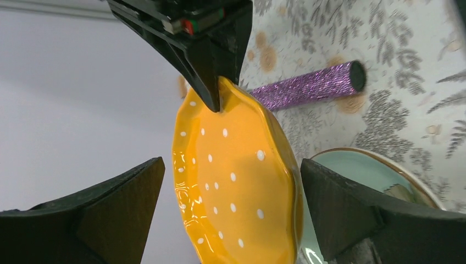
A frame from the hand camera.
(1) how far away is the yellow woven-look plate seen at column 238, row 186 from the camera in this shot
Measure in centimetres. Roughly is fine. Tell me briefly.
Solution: Looks like 22 cm.
